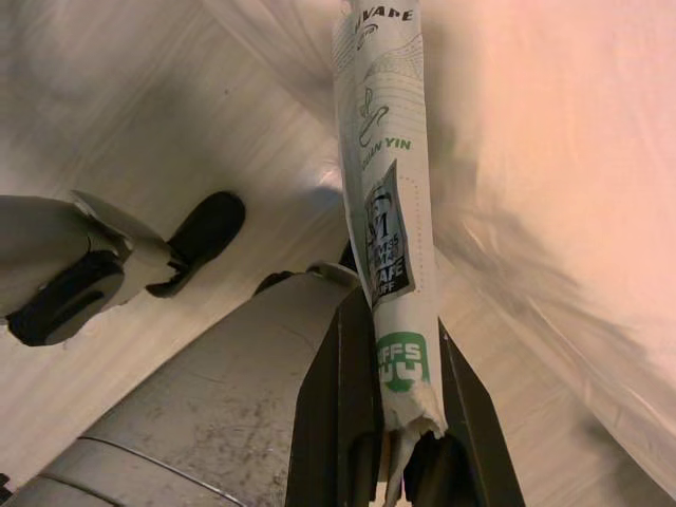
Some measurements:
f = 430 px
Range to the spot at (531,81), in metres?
0.166 metres

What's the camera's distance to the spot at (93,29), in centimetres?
60.7 centimetres

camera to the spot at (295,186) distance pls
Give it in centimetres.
61.8 centimetres

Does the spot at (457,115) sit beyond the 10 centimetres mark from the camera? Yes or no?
yes

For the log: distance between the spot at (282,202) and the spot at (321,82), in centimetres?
41.7 centimetres

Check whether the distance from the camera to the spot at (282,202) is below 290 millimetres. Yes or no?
no

